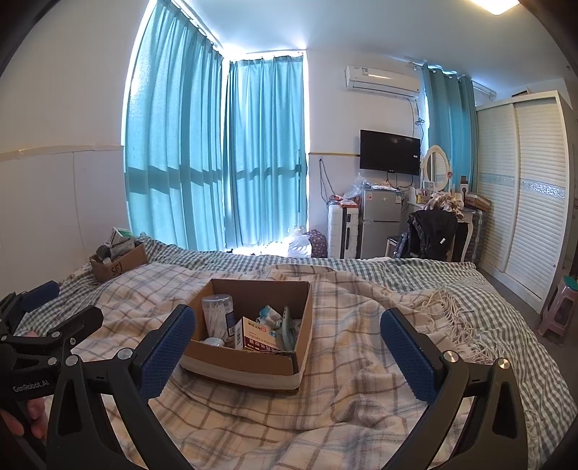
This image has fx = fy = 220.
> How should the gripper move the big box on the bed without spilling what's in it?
Keep it level and lift it slowly with support from both sides, since the top is open.
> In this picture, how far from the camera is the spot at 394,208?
2.01 m
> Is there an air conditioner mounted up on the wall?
Yes, there's one high on the back wall.
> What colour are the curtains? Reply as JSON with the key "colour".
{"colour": "turquoise"}
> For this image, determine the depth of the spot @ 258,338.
0.33 m
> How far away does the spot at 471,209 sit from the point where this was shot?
1.90 m
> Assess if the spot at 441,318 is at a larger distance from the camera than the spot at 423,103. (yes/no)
No
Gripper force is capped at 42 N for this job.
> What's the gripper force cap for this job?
The gripper force is capped at 42 N.
